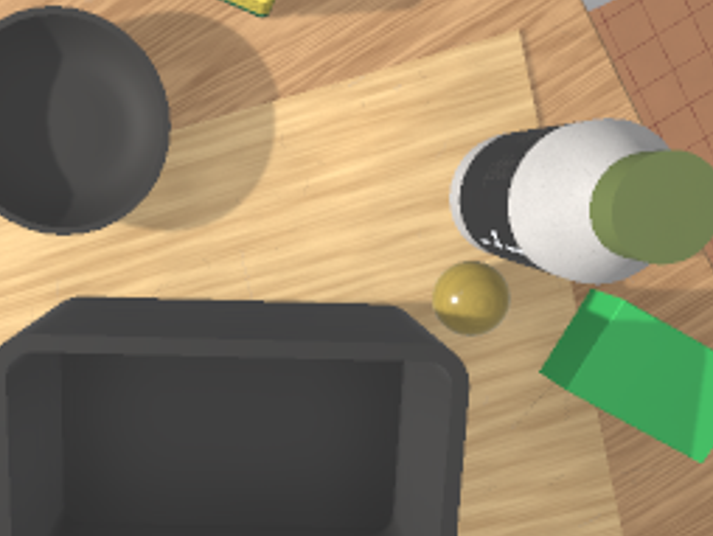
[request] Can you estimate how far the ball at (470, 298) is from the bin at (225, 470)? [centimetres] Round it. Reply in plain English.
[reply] The distance of the bin at (225, 470) from the ball at (470, 298) is about 13 cm.
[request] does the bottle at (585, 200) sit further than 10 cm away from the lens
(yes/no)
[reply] yes
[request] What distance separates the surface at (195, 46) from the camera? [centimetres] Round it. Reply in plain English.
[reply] From the look of it, the surface at (195, 46) is 30 cm from the camera.
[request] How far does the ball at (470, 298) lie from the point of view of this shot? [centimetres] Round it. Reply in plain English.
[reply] The ball at (470, 298) is at a depth of 30 cm.
